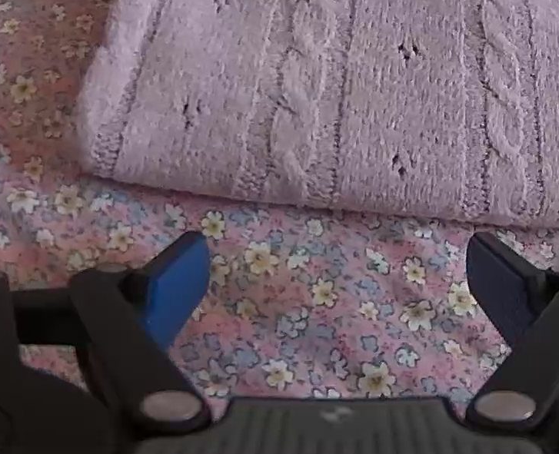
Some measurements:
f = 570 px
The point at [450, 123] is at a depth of 19.3cm.
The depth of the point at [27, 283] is 17.4cm.
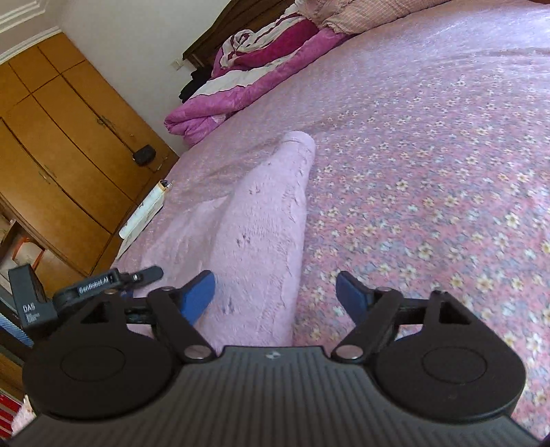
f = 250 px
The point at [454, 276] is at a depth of 12.5cm.
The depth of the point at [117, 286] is 22.7cm.
